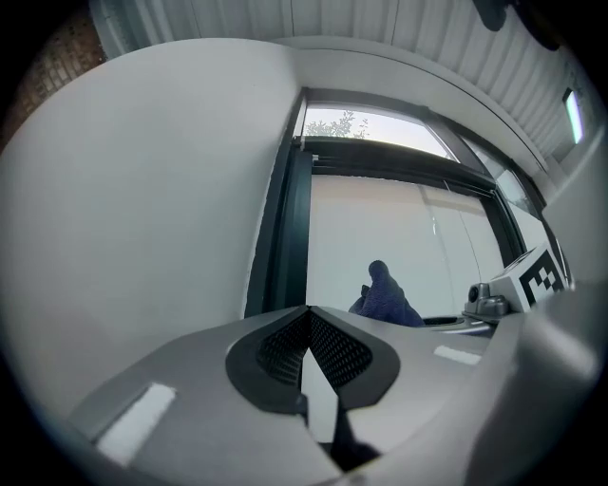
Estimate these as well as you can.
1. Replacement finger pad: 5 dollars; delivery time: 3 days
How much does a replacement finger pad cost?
A replacement finger pad costs 5 dollars.
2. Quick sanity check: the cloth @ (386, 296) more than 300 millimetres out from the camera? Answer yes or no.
no
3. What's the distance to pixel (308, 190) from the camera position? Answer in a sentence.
From the lens, pixel (308, 190) is about 309 millimetres away.
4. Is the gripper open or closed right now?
Nearly closed, open slightly
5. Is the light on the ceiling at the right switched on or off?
Switched on
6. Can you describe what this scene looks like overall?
A gripper with dark, textured fingers points toward a dark-framed window with a pale covering over most of it. A dark bluish-purple item rises in front of the window, and a black-and-white patterned marker sits off to the right. The walls are plain and light, and the ceiling above is ridged.
